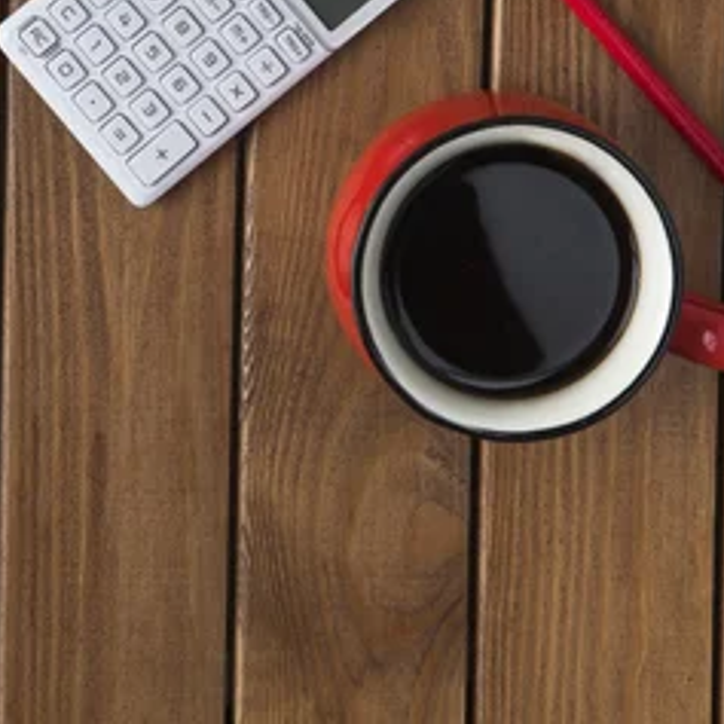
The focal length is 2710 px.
| the black coffee measured width | 2.8in. |
| camera depth of the red coffee mug | 29.0in. |
| the black coffee camera range | 29.6in. |
